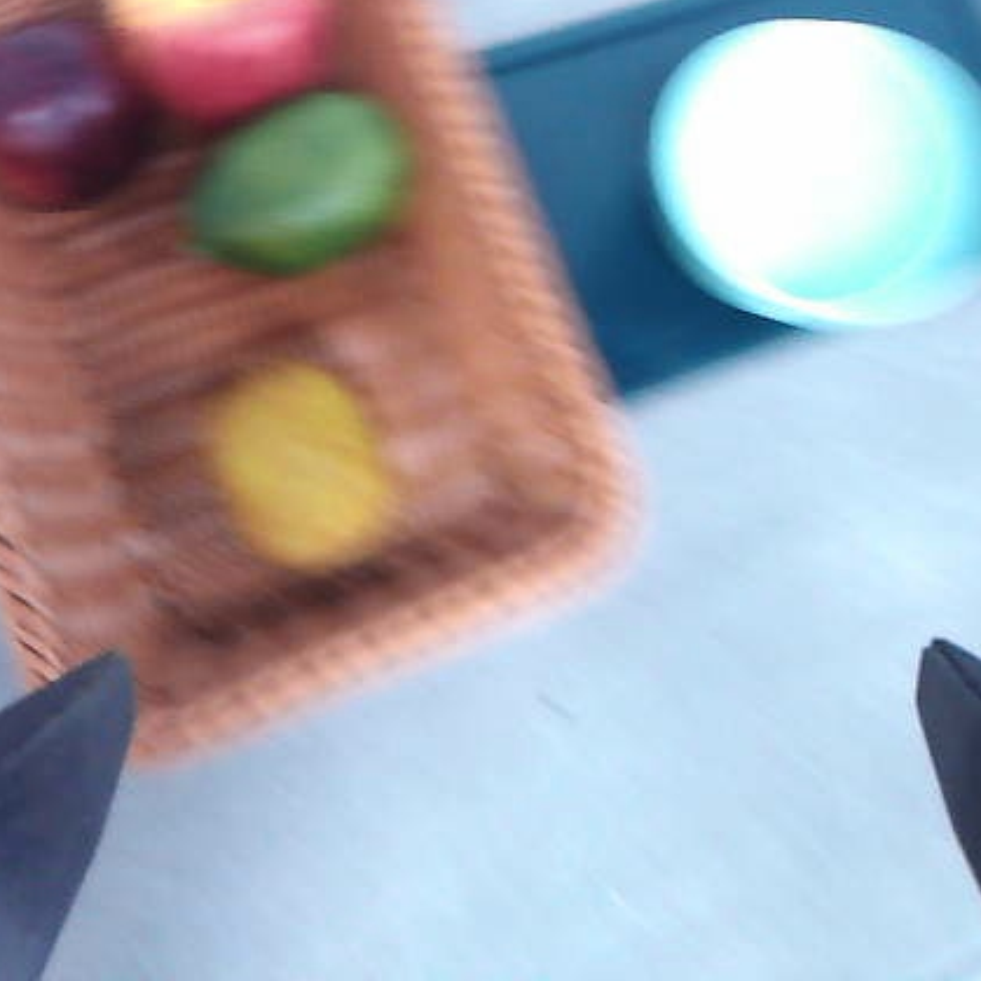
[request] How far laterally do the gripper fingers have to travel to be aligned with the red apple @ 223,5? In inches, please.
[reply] I'd say 4.1 inches to the left.
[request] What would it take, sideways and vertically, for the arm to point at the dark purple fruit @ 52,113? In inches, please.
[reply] Go 6.3 inches to the left and 1.7 inches up.
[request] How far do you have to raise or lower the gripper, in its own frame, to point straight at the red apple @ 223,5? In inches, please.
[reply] The gripper's vertical error to the red apple @ 223,5, expressed in its own frame, is 3.0 inches up.
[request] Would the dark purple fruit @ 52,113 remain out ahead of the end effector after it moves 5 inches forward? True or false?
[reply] True.
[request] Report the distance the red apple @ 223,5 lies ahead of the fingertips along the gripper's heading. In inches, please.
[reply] 10.9 inches.
